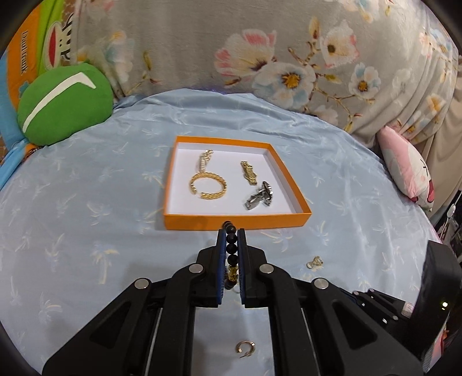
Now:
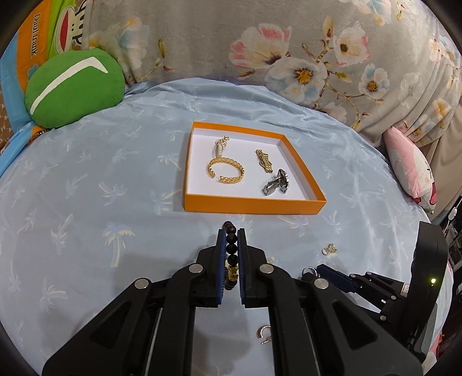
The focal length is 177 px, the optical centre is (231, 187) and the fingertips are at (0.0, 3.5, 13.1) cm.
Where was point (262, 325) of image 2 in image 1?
[241, 340]
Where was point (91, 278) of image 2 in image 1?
[82, 293]
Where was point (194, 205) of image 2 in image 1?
[174, 224]
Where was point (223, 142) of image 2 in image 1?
[207, 155]
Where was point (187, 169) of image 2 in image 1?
[170, 187]
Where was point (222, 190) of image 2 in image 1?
[204, 207]
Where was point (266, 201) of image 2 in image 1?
[247, 216]
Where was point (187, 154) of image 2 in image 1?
[169, 171]
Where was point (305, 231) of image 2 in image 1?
[289, 245]
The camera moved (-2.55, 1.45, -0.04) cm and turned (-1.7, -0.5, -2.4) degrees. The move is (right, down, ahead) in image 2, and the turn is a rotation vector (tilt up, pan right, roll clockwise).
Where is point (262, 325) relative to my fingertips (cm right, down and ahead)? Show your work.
In image 1: (241, 340)
Lens distortion: too large to triangulate
Estimated depth ≈ 13.4 cm
Right of the camera ≈ 3.1 cm
Down from the camera ≈ 13.5 cm
From the fingertips = (right, down, depth) − fingertips = (3.1, 13.5, 13.4) − (0.0, 3.5, 13.1) = (3.1, 10.0, 0.3) cm
Is that point where the fingertips would close? no
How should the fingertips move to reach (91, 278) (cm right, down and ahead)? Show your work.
In image 1: (82, 293)
Lens distortion: too large to triangulate
Estimated depth ≈ 12.2 cm
Right of the camera ≈ -14.4 cm
Down from the camera ≈ 9.3 cm
From the fingertips = (right, down, depth) − fingertips = (-14.4, 9.3, 12.2) − (0.0, 3.5, 13.1) = (-14.4, 5.8, -0.9) cm
Is that point where the fingertips would close? no
